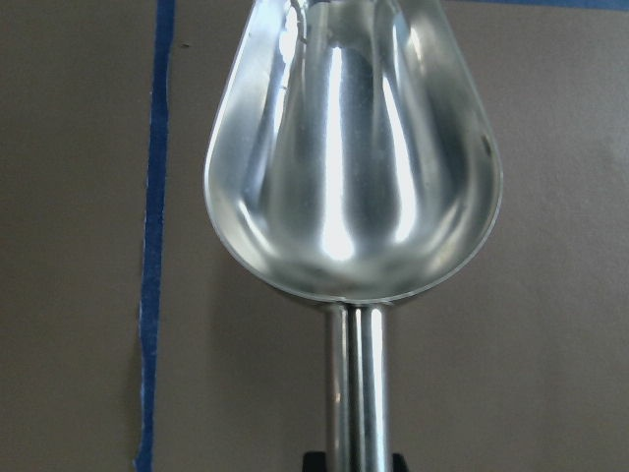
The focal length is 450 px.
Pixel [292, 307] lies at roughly 24 centimetres from the camera.
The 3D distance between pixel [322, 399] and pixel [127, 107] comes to 19 centimetres.
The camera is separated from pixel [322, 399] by 24 centimetres.
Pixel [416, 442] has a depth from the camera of 24 centimetres.
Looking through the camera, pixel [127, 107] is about 24 centimetres away.
